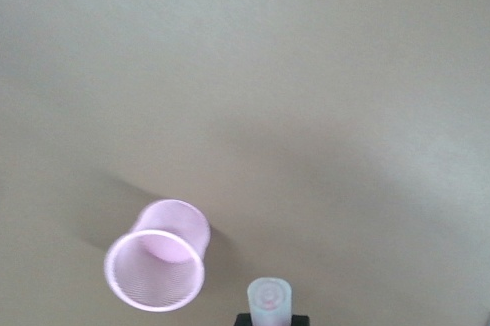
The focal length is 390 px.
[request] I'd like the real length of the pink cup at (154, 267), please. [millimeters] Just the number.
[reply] 125
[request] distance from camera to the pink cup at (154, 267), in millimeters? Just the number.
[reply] 444
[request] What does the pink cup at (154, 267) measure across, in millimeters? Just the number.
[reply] 87
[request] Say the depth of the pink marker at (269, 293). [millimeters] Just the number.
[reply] 135
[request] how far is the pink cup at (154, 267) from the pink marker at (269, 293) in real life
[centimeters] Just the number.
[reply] 34.6
